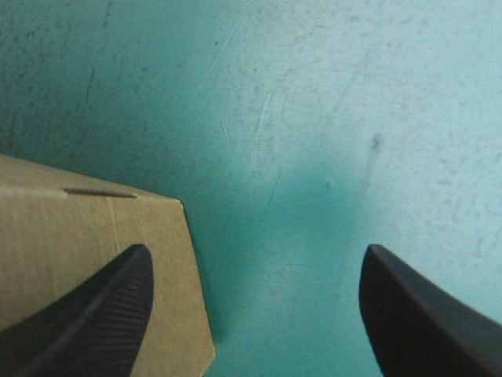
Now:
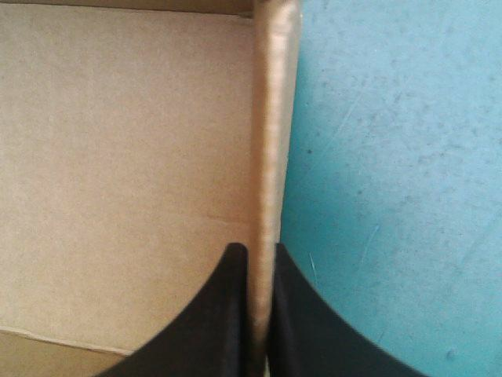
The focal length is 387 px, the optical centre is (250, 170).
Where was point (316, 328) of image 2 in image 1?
on the gripper
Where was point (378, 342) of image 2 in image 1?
[276, 183]
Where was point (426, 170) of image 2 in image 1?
[301, 47]
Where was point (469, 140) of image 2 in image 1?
[329, 21]
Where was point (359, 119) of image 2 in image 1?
[251, 14]
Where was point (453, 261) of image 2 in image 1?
[325, 113]
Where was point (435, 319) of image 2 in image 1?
[316, 159]
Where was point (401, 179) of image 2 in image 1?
[284, 55]
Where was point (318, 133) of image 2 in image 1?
[222, 28]
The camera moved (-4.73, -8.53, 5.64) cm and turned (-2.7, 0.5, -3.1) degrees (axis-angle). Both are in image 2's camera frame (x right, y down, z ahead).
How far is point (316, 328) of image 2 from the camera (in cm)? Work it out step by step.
Match in image 1: it moves with the camera, so can't triangulate
Depth by eye ≈ 7.5 cm
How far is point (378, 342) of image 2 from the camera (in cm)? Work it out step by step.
Match in image 1: (276, 183)
Lens distortion: small
With the camera's turn undone = (276, 183) rotated by (2.7, -0.5, 3.1) degrees = (272, 166)
Disparity in y = 166 − 342 = -176 px
Pixels from centre = 166 − 170 = -4 px
Depth = (focal length × move down − pixels from centre × move ahead) ÷ disparity = (387 × (-8.53) − (-4) × 5.64) ÷ (-176) = (-3301.11 − (-22.56)) ÷ (-176) = -3278.55 ÷ (-176) = 18.6 cm
